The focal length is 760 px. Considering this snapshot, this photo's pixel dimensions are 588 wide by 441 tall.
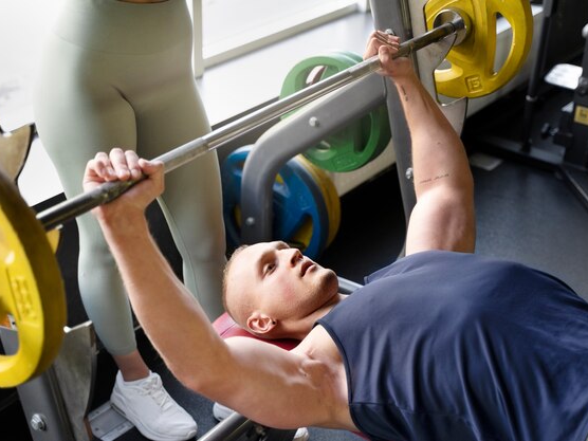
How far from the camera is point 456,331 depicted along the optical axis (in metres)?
1.30

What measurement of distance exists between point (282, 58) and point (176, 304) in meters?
2.56

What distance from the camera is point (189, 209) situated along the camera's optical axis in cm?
200

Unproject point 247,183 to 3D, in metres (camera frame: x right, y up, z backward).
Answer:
(-0.16, 0.12, -2.57)

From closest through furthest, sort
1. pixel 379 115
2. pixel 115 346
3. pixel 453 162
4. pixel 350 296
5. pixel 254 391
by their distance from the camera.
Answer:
pixel 254 391
pixel 350 296
pixel 453 162
pixel 115 346
pixel 379 115

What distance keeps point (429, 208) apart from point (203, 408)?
1.08 meters

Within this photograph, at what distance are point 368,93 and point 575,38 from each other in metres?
2.99

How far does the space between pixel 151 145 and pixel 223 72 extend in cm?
155

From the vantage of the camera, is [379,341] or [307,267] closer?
[379,341]

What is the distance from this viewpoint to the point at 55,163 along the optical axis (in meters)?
1.81

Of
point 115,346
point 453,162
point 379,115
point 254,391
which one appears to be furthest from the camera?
point 379,115

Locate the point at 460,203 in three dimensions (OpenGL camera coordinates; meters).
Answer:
(0.37, 0.04, -1.71)

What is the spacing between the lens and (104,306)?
77.6 inches

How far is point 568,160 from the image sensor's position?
3.62m

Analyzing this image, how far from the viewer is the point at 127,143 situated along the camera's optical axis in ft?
5.99

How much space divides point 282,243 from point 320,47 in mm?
2050

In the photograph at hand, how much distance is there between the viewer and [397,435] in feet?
4.43

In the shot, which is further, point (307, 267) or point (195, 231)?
point (195, 231)

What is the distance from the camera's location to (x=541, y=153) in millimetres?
3774

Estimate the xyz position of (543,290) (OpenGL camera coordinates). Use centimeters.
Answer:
(45, -13, -139)

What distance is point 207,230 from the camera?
80.7 inches

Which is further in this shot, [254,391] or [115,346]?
[115,346]

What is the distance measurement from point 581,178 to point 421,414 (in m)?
2.52
